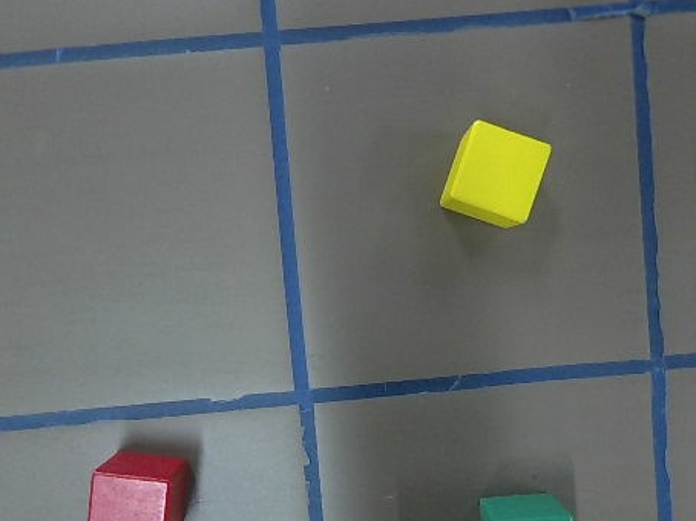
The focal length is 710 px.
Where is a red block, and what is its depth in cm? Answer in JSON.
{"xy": [140, 489], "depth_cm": 42.8}
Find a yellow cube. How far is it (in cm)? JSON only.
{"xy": [499, 166], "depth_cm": 42.4}
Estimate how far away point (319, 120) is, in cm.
47.0
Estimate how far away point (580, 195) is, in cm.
47.5
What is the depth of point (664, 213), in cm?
47.6
